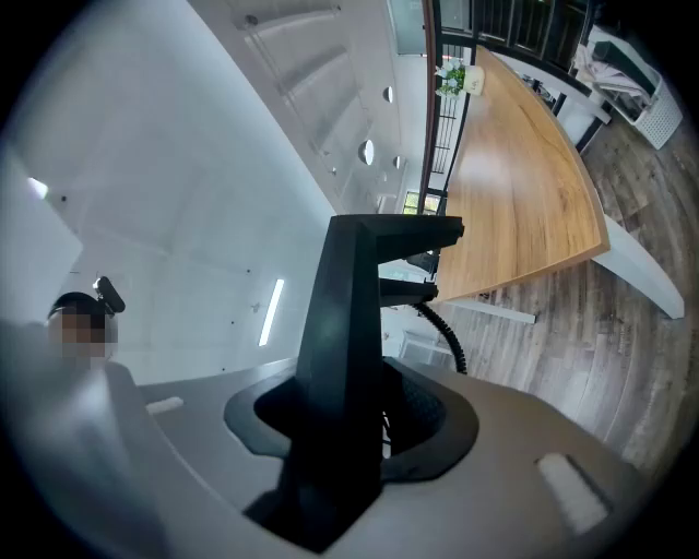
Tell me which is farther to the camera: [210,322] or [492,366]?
[210,322]

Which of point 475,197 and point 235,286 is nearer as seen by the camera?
point 475,197

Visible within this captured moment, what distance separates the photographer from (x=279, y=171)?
1.748 m

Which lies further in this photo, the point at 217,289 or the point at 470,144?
the point at 217,289

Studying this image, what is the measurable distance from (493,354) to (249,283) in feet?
12.679

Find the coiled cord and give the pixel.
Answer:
[448, 332]

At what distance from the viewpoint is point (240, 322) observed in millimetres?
2995

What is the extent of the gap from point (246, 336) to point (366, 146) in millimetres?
4647

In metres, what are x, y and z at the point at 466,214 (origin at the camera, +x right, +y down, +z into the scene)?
(0.507, -0.283, 0.620)

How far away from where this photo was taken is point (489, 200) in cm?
40.1

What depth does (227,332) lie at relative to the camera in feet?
9.103

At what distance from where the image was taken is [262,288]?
329.6cm

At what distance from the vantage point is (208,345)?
2437 mm

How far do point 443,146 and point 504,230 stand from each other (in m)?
7.731

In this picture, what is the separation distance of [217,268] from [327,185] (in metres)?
2.317

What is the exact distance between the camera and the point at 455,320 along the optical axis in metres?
2.334

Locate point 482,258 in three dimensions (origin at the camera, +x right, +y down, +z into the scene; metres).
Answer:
(0.390, -0.061, 0.421)

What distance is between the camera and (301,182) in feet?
6.126
